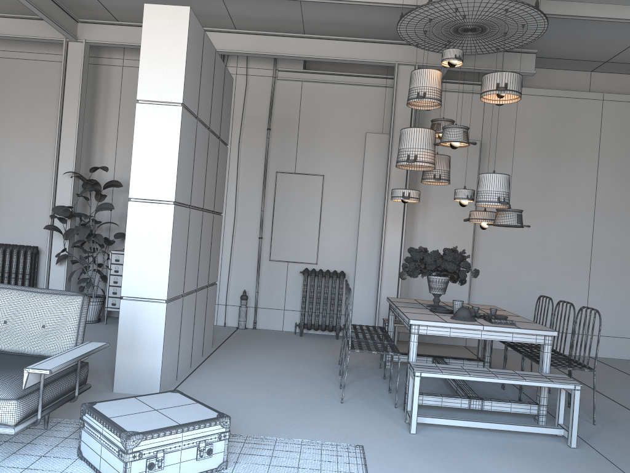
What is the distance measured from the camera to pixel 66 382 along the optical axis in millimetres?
3370

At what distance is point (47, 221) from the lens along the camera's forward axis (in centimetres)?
823

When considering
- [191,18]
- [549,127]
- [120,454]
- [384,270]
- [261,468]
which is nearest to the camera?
[120,454]

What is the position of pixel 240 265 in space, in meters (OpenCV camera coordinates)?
(-1.11, 0.43, 8.15)

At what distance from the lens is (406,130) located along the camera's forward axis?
18.4 ft

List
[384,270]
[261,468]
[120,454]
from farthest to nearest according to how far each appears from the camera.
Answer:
[384,270] > [261,468] > [120,454]

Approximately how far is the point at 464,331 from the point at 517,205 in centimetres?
406

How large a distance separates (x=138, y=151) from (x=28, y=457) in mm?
2424

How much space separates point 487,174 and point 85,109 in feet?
20.2

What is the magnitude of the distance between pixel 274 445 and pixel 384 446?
77 cm

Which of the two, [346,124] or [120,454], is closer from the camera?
[120,454]

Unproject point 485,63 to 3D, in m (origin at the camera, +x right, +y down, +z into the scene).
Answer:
(2.32, -2.36, 7.44)

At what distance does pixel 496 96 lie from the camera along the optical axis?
5806 millimetres

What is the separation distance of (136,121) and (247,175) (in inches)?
143

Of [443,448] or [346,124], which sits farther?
[346,124]

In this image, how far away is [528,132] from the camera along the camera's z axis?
26.4 feet

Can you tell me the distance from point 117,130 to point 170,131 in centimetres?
414

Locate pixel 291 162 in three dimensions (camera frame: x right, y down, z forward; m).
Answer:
(-0.34, -1.10, 8.14)

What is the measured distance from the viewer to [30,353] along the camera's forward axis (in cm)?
353

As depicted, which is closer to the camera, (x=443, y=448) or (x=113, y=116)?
(x=443, y=448)

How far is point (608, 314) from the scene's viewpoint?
8.00m

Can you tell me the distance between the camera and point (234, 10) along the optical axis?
7.22 m

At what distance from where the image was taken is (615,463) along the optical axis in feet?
12.5
